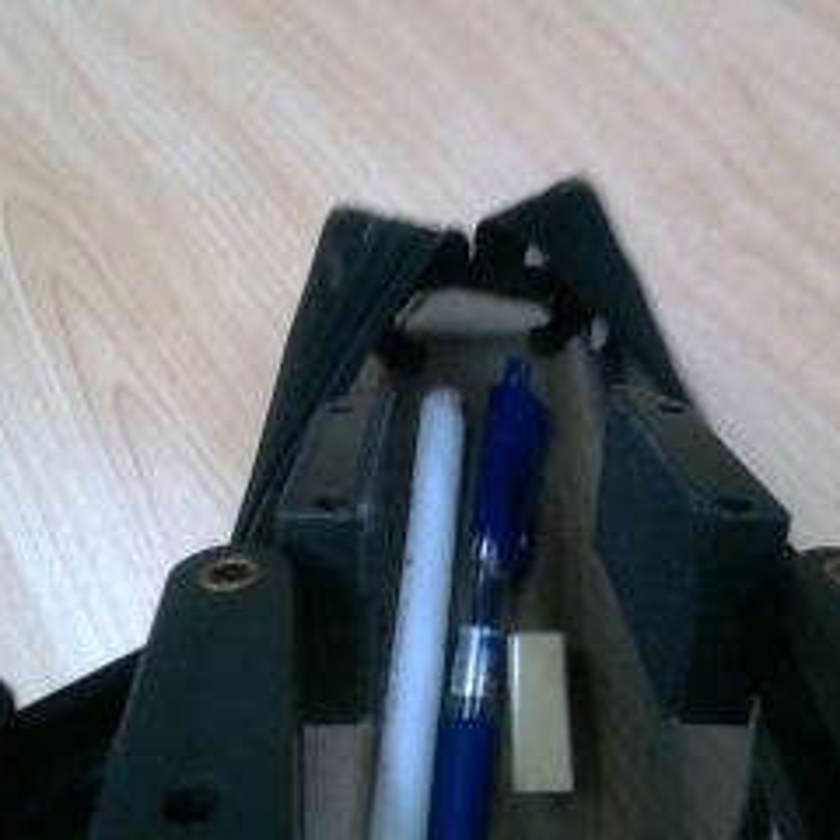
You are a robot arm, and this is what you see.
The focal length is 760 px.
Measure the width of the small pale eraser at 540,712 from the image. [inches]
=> I'd put it at 0.5 in.
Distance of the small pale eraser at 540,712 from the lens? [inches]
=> It's 6.6 in away.
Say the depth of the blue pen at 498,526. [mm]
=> It's 186 mm away.
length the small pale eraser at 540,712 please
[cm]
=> 3.4 cm, roughly.
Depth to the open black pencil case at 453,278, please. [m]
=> 0.199 m.
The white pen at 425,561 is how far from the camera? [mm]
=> It's about 180 mm away.
